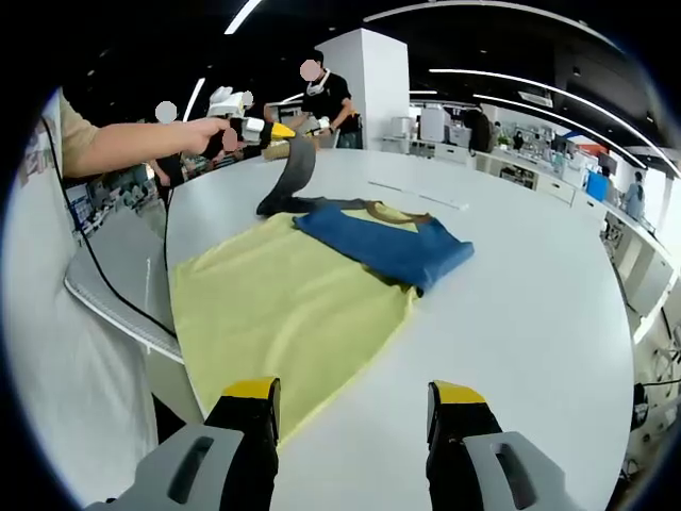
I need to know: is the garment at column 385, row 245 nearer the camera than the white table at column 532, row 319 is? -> Nope.
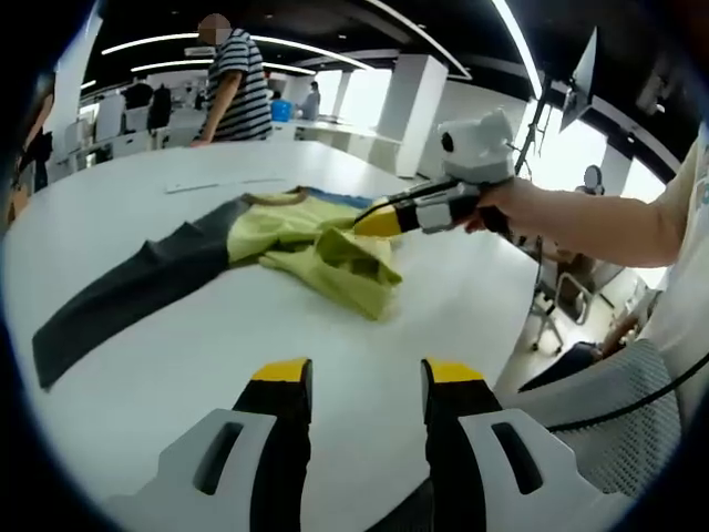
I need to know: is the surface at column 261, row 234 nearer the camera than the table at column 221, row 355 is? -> Nope.
